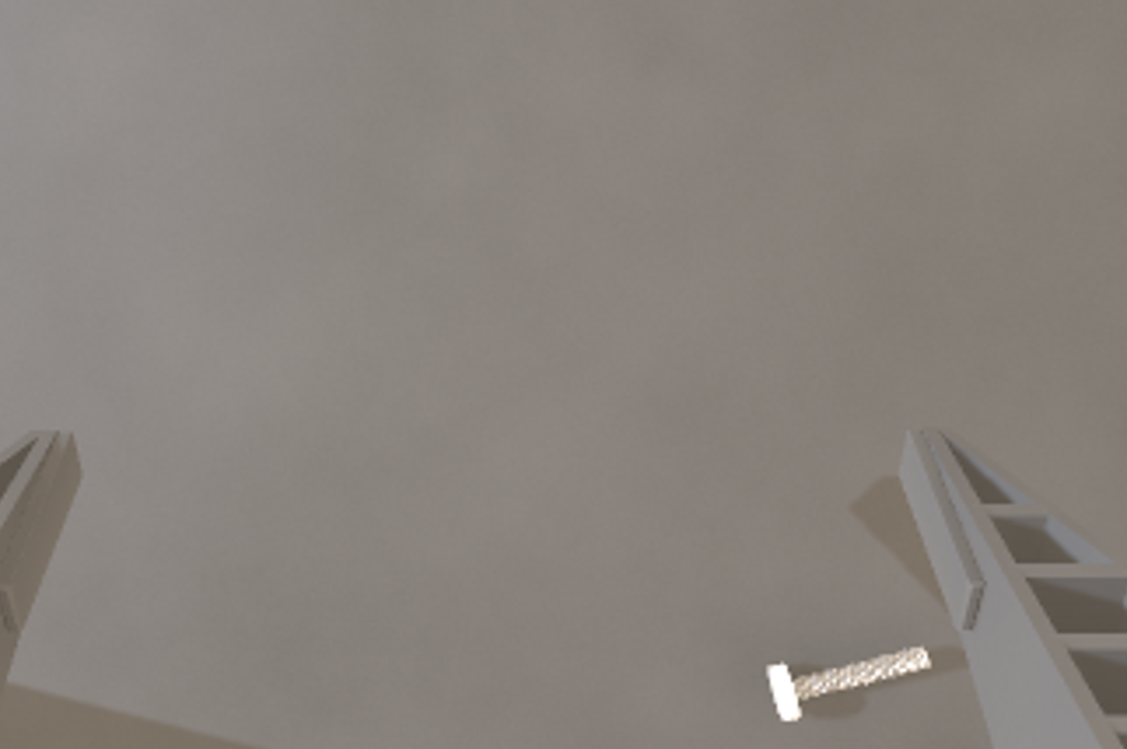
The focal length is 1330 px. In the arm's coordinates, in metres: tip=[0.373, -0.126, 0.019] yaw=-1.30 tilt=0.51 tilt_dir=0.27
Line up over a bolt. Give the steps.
Bolt: pixel (838, 677)
Going straight down, the gripper lands at: (492, 356)
Offset right in the picture ≈ 0.064 m
Offset up in the picture ≈ -0.058 m
Picture right, in the arm's axes = (cos(yaw), sin(yaw)) = (cos(-1.30), sin(-1.30)) = (0.267, -0.964)
Picture up, in the arm's axes = (-sin(yaw), cos(yaw)) = (0.964, 0.267)
Move = offset right × picture right + offset up × picture up = 0.064 × (0.267, -0.964) + (-0.058) × (0.964, 0.267) = (-0.039, -0.077) m
Target = tip + move = (0.373, -0.126) + (-0.039, -0.077) = (0.334, -0.203) m
Length of the move = √((-0.039)² + (-0.077)²) = 0.086 m
Lined up before moving (within 0.02 m)? 0.086 ≥ 0.02, so no
